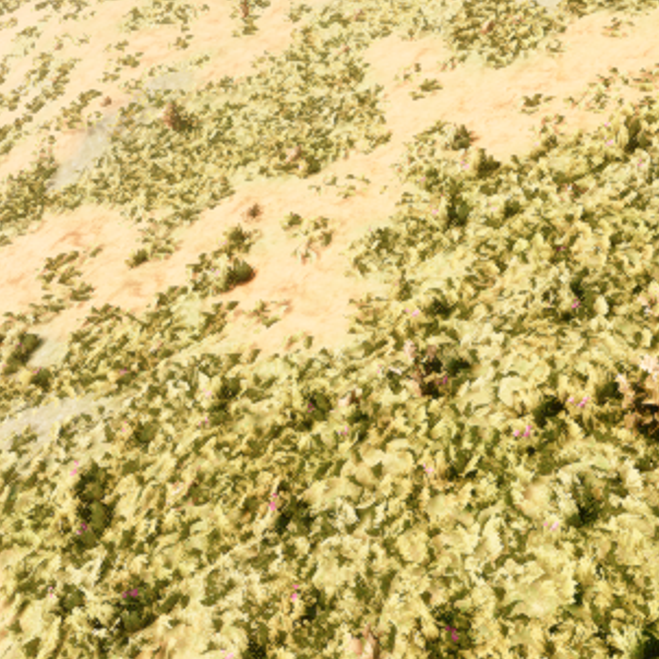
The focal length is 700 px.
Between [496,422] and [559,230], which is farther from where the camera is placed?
[559,230]

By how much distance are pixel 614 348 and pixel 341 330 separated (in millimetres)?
4040

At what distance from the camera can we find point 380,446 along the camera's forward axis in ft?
27.7

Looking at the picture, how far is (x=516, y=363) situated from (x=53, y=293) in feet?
32.5

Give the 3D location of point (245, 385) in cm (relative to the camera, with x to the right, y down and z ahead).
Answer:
(-117, 70, 1031)

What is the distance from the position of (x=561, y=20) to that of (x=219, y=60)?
9.48 meters

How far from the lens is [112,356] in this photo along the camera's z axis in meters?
12.3

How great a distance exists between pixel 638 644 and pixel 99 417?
26.4 feet

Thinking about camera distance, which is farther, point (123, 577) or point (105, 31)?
point (105, 31)

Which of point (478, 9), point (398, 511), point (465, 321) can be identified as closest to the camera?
point (398, 511)

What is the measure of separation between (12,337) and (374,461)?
8.33 metres

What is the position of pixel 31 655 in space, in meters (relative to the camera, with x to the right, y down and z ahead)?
(-3.07, 3.28, 8.29)

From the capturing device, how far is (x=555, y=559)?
6516 mm

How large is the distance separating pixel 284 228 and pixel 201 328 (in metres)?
2.71

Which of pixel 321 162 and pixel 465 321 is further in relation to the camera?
pixel 321 162

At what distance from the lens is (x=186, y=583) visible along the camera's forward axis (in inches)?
321

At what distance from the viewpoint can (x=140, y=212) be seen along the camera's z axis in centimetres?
1589

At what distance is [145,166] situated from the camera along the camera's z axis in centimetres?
1717

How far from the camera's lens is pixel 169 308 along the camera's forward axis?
1287cm

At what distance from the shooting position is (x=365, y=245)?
12.0 metres

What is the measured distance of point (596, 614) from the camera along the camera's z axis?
232 inches

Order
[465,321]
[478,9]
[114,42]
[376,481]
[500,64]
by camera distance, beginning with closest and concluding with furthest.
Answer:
[376,481] → [465,321] → [500,64] → [478,9] → [114,42]

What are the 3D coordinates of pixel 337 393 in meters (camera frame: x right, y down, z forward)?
(0.12, 0.78, 9.53)
